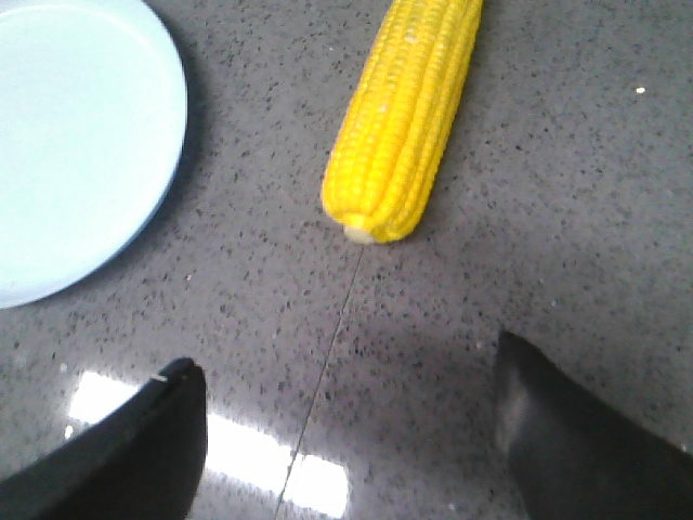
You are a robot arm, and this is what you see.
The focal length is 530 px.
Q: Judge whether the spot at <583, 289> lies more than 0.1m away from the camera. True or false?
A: true
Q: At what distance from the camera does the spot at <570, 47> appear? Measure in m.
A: 0.291
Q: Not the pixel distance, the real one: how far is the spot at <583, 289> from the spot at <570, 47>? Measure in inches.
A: 5.2
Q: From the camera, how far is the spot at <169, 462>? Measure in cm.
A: 9.5
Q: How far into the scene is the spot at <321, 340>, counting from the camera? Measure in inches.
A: 10.2
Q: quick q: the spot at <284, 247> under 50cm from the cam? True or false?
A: true
